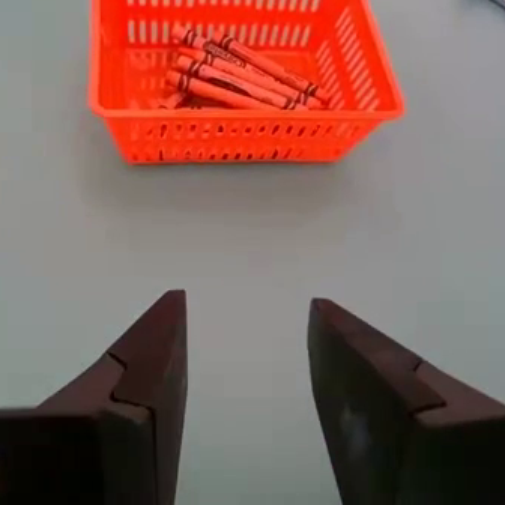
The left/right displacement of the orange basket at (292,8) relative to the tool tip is 42 millimetres to the right.
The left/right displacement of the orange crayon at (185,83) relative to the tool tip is 22 millimetres to the left.
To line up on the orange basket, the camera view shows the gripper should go up.
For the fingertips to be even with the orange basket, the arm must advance 229 millimetres.
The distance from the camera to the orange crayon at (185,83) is 278 millimetres.
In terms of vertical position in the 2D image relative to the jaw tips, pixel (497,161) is further up.
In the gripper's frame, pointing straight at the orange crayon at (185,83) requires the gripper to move up.
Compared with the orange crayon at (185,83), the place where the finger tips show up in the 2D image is lower.
